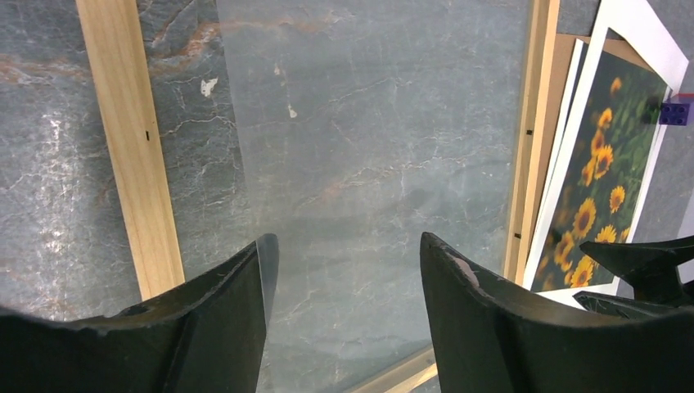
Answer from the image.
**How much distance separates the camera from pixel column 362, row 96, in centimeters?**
23.0 centimeters

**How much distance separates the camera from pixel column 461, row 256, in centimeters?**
11.5 centimeters

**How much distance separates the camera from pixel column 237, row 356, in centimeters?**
9.7 centimeters

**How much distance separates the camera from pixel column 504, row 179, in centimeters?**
33.5 centimeters

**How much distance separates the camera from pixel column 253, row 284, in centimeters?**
11.2 centimeters

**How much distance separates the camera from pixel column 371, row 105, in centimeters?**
23.6 centimeters

